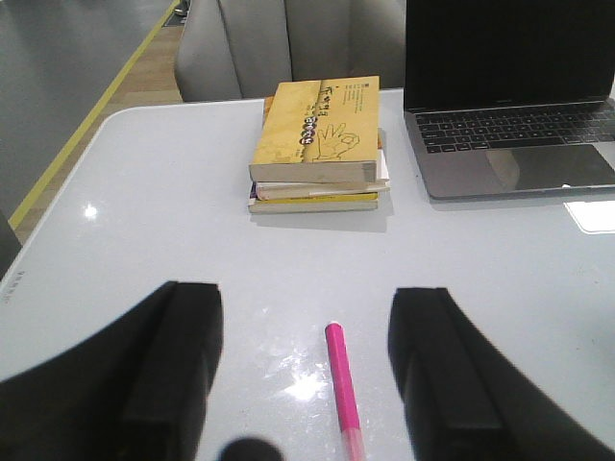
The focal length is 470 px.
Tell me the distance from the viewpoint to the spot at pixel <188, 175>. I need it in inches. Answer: 24.9
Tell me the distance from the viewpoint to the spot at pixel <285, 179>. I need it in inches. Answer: 21.2
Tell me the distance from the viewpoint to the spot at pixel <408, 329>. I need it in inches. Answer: 3.6
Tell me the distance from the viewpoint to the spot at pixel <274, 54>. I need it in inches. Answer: 39.9
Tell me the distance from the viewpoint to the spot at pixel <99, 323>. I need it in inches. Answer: 17.9
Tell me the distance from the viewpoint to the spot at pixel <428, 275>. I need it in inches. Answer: 18.5
